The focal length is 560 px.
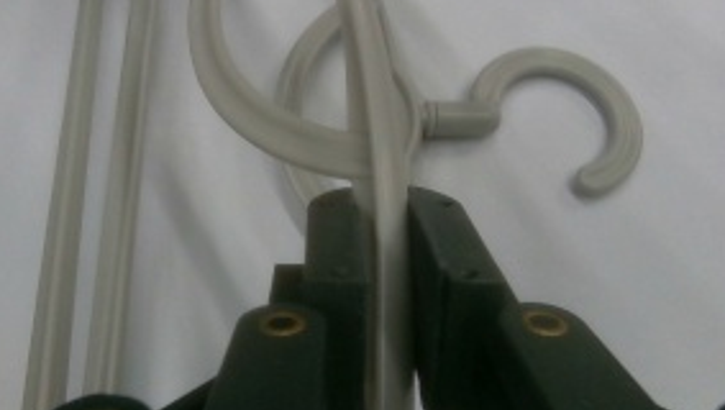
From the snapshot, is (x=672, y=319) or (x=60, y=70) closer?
(x=672, y=319)

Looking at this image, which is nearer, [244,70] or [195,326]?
[195,326]

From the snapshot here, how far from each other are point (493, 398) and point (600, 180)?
14.7cm

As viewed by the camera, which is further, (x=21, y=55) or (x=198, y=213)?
(x=21, y=55)

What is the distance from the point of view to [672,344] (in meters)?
0.182

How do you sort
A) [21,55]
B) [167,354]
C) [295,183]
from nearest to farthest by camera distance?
1. [167,354]
2. [295,183]
3. [21,55]

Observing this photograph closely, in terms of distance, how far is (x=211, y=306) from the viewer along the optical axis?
0.178 meters

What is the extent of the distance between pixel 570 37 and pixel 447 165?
3.21 inches

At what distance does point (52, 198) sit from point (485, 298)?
0.563 feet

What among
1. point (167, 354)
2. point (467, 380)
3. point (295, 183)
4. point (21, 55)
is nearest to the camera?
point (467, 380)

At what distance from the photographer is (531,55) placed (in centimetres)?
22.0

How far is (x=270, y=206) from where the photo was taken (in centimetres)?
19.3

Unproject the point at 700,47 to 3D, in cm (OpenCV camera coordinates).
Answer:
(13.7, -6.4, 23.3)

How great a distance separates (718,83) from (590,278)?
103mm

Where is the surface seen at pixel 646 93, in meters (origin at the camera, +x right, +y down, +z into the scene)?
(0.110, -0.043, 0.222)

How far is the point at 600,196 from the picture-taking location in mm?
202

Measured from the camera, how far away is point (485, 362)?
2.92 inches

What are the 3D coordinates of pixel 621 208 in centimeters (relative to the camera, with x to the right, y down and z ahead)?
(9.0, 0.1, 20.0)

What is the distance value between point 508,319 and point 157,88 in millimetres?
180

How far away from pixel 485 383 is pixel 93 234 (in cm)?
15.6

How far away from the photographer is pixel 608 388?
0.060 metres

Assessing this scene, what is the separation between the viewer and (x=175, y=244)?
186 mm

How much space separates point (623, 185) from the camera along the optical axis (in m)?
0.204
